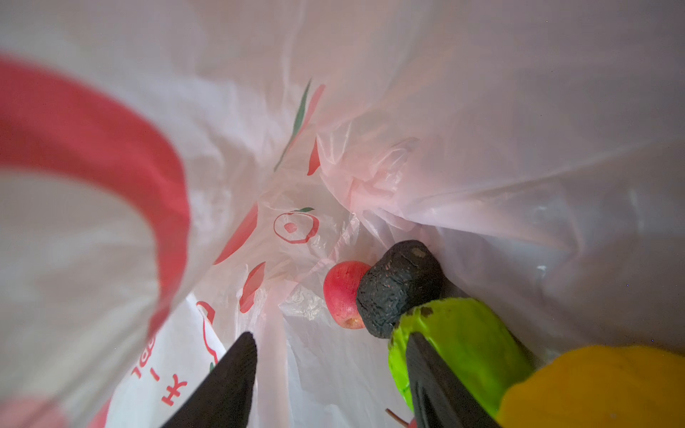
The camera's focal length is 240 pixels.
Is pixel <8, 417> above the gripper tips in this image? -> no
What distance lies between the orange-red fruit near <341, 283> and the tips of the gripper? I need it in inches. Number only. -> 4.3
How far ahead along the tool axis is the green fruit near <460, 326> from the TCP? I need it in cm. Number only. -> 2.1
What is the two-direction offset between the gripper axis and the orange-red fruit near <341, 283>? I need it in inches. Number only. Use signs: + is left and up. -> -0.3, -2.3
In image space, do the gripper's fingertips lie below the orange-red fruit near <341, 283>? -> yes
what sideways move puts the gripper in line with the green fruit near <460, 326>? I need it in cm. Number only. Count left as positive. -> -6.5
